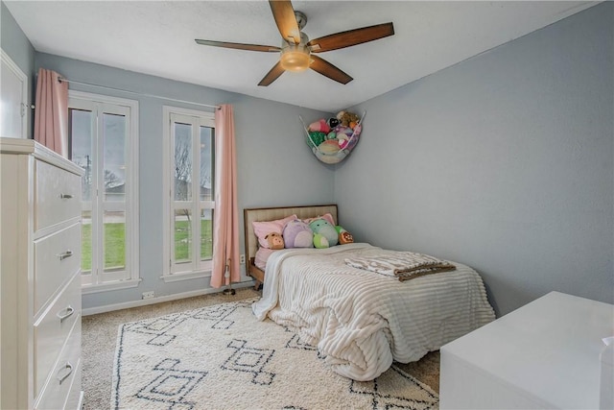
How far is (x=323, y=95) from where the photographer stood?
11.4 ft

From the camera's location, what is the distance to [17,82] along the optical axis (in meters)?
2.10

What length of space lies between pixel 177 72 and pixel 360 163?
2.43m

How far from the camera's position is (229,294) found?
327 centimetres

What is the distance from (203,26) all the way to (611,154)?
117 inches

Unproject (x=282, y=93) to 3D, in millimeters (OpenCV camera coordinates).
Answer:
(-311, -1414, 3418)

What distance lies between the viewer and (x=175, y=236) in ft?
10.3

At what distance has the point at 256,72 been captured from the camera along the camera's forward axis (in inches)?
111

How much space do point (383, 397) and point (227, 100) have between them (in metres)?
3.35

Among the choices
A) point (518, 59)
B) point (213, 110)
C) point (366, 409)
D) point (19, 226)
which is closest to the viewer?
point (19, 226)

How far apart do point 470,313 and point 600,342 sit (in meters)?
1.24

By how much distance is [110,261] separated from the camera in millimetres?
2816

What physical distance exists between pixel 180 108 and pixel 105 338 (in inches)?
94.5

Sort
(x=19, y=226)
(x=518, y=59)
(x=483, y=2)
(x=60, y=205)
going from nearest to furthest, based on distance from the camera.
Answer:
(x=19, y=226) → (x=60, y=205) → (x=483, y=2) → (x=518, y=59)

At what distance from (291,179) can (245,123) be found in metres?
0.97

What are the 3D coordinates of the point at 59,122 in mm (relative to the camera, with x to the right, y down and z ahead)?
(-2213, -736, 2400)

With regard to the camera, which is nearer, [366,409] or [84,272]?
[366,409]

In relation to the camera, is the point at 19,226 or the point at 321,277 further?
the point at 321,277

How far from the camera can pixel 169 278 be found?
10.1 ft

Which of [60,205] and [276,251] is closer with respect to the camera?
[60,205]

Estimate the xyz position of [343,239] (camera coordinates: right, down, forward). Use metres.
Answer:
(0.48, 0.45, 3.48)

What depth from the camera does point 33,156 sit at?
763 mm

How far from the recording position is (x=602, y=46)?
1.77 metres
